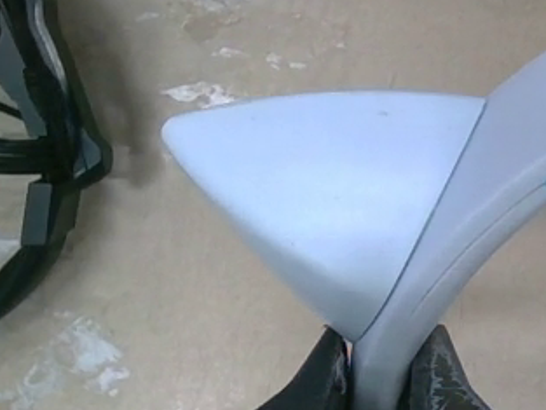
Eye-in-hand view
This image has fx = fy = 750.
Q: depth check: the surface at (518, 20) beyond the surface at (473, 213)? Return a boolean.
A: true
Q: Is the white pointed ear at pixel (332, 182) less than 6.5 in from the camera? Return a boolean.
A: true
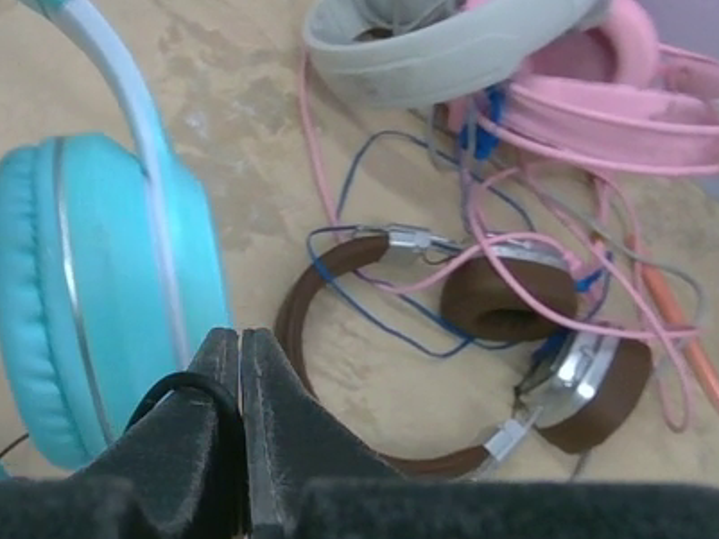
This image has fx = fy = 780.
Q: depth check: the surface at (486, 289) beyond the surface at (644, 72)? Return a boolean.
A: false
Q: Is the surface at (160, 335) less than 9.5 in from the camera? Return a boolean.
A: true
